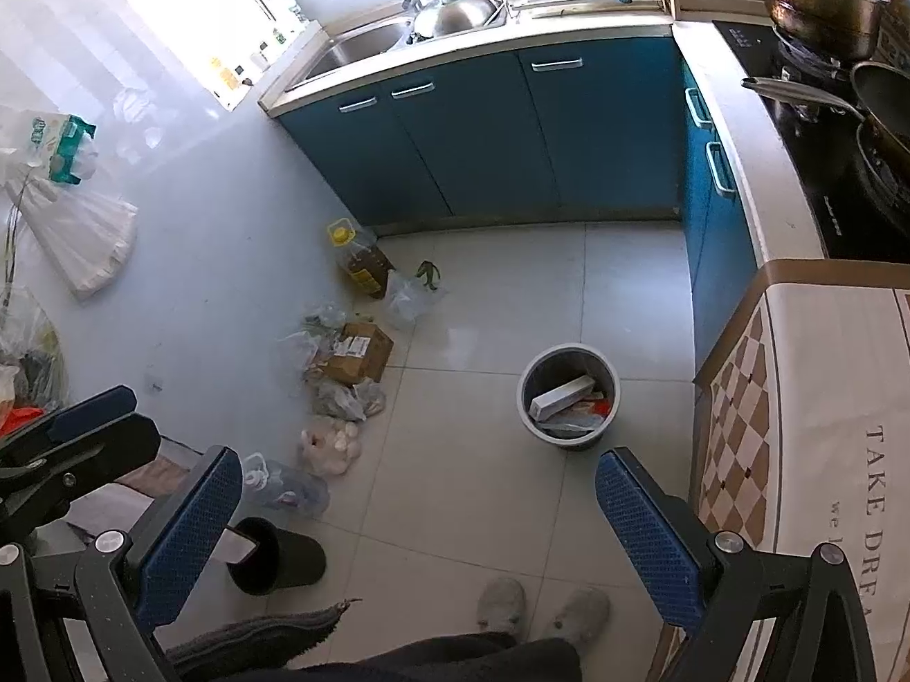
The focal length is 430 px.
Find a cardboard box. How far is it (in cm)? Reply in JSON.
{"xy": [360, 353], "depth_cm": 145.4}
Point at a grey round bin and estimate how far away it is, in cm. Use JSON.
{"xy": [565, 362], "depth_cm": 106.8}
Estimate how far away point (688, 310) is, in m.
1.15
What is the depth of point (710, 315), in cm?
81.2
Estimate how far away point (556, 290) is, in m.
1.40
